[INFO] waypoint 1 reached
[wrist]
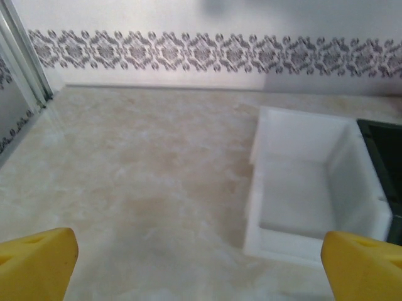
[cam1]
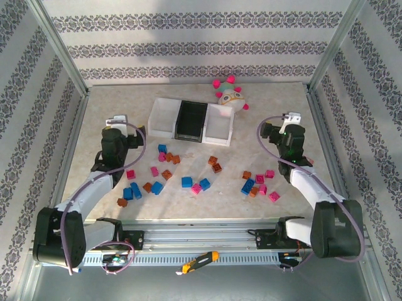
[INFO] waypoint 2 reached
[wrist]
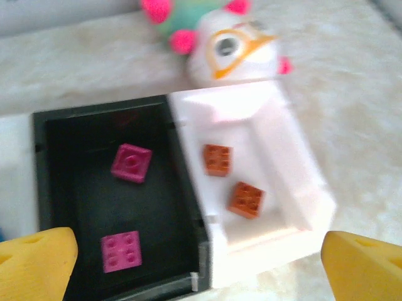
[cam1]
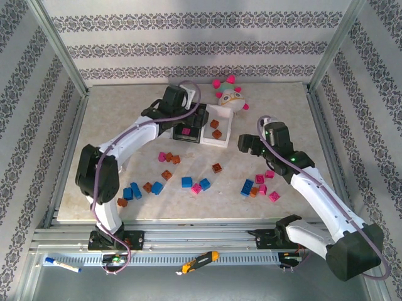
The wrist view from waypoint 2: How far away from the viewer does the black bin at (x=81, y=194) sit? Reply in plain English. It's 25.9 centimeters away.
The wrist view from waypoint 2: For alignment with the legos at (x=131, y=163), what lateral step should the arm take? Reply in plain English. That's 7.2 centimeters left.
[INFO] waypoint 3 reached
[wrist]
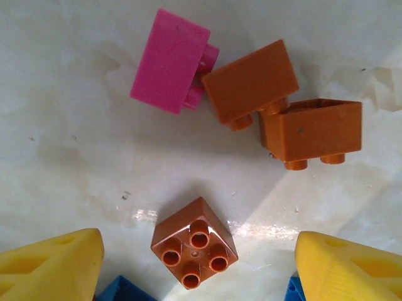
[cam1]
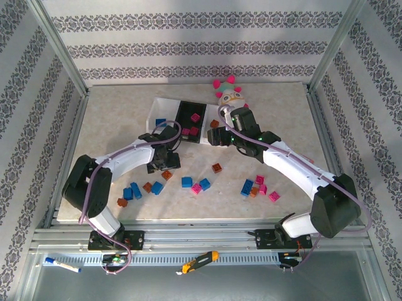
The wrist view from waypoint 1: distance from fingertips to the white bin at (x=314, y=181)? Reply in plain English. Estimated at 28.9 centimeters.
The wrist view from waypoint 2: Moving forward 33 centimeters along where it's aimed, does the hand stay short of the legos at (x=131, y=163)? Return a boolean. false
